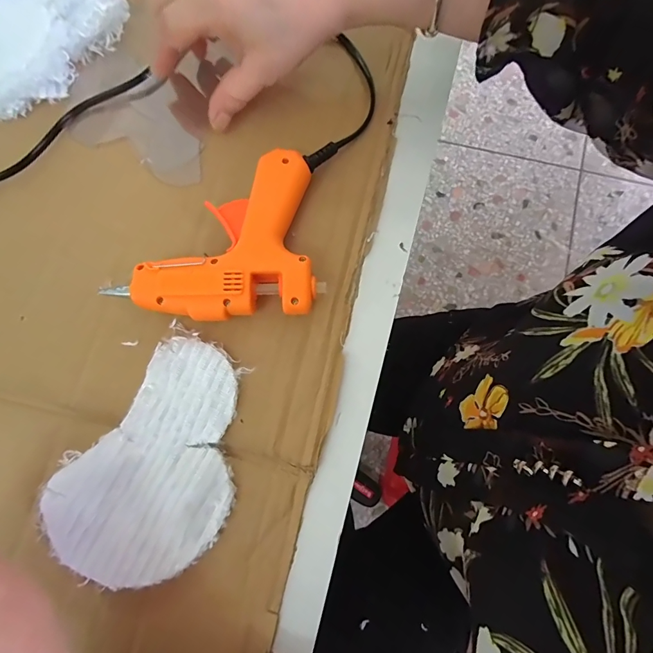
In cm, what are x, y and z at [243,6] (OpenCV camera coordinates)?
(-4.8, -18.6, 22.2)

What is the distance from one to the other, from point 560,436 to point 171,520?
0.719ft

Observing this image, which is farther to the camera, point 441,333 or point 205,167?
point 441,333

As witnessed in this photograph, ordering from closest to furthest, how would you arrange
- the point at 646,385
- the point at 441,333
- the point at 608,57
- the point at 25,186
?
the point at 646,385 < the point at 608,57 < the point at 25,186 < the point at 441,333

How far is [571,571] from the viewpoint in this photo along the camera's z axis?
0.165 metres

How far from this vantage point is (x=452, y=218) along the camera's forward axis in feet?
3.762

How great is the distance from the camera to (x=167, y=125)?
0.949ft

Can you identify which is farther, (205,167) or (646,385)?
(205,167)

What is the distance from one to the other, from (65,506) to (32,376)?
0.090 metres

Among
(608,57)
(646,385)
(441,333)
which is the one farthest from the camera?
(441,333)

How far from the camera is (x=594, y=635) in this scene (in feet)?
0.491

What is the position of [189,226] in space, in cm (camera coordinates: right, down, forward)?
(-9.8, -7.1, 27.2)

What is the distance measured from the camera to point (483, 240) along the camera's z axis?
3.694 ft

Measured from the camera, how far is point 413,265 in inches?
43.50

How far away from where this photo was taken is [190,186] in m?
0.277

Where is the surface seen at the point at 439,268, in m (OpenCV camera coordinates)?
(0.328, -0.169, 1.108)

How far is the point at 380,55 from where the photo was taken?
29.5 centimetres

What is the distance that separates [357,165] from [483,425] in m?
0.204

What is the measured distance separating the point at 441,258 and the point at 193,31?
977mm

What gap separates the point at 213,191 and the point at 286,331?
118 millimetres

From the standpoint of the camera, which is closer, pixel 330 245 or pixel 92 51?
pixel 330 245

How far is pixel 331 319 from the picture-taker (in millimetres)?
254

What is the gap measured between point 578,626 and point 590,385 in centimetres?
10.3
